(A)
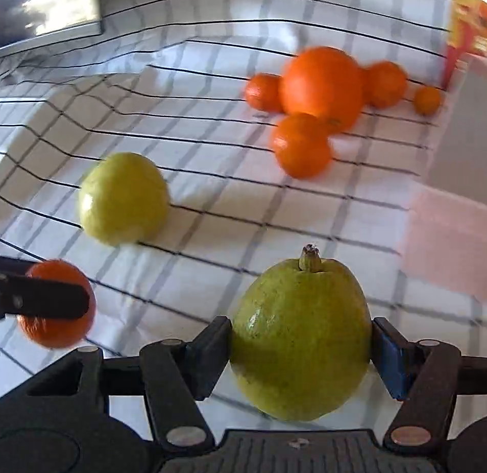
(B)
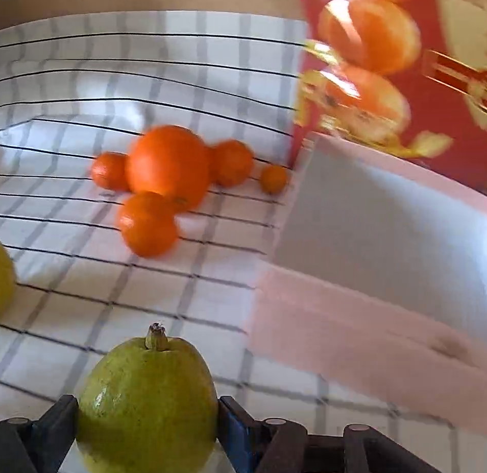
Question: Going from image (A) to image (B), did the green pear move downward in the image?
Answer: yes

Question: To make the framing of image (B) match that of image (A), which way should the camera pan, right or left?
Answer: left

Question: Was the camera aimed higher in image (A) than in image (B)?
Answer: no

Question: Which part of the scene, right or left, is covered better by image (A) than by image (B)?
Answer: left

